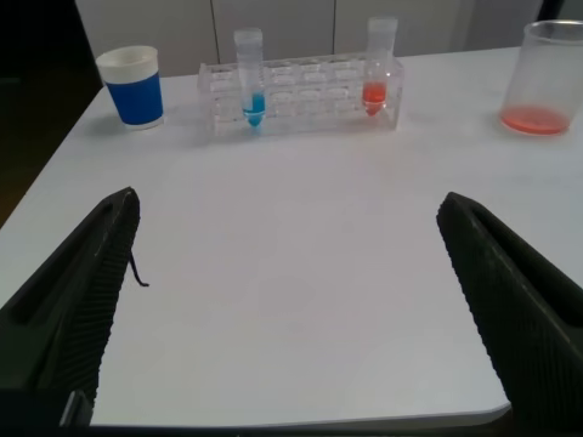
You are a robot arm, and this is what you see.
In terms of the image's left and right, which way does the blue test tube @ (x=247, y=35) go to reach the blue-banded paper cup? Left
Is the width of the blue-banded paper cup under 4 centimeters? No
